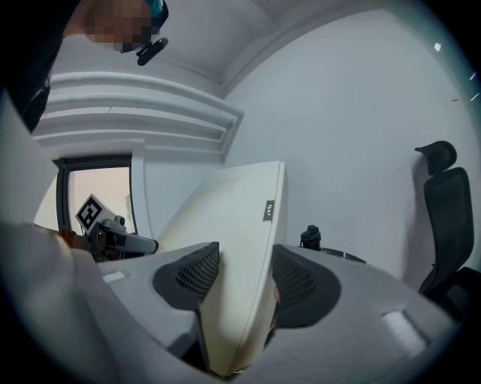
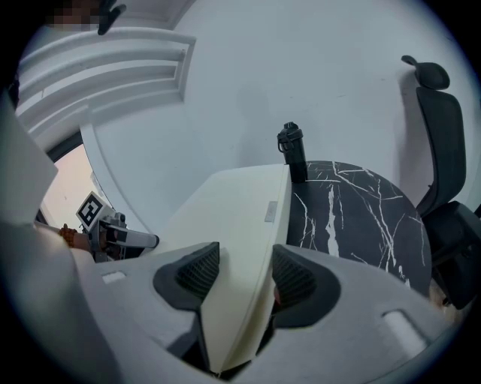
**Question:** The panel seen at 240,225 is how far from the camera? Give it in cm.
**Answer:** I'd say 13.7 cm.

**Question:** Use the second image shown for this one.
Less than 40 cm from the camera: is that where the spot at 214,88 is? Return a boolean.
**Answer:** False

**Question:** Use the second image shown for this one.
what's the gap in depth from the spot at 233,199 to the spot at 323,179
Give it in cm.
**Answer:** by 18.5 cm

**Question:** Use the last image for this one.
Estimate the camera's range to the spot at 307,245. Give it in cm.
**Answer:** About 19.4 cm from the camera.

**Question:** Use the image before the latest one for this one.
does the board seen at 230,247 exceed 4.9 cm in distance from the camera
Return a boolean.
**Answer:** True

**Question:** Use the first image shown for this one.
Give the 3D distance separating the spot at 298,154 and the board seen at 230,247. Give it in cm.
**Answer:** Around 92.6 cm.

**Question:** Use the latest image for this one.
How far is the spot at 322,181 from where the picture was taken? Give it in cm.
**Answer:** About 35.3 cm.

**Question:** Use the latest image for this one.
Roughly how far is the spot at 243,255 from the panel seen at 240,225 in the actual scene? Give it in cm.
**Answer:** Straight line: 3.6 cm.

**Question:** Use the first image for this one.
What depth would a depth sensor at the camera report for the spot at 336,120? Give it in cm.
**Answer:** That's 59.5 cm.

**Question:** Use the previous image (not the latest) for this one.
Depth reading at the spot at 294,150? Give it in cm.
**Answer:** The camera is 86.0 cm from the spot at 294,150.

